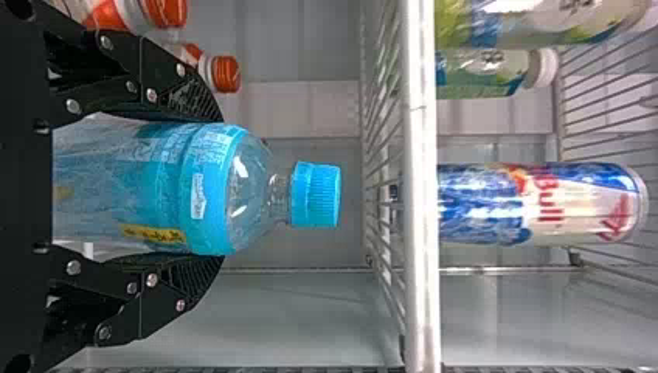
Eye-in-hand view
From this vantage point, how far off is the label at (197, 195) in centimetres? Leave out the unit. 14.3
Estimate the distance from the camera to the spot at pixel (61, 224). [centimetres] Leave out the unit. 16.0
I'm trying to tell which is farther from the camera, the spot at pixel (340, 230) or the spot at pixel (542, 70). spot at pixel (340, 230)
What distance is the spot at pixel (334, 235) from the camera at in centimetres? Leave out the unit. 49.6
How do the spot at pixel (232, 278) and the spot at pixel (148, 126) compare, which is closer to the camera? spot at pixel (148, 126)
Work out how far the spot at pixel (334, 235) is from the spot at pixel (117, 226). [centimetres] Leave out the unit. 36.0
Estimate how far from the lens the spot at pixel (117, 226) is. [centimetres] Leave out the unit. 15.5
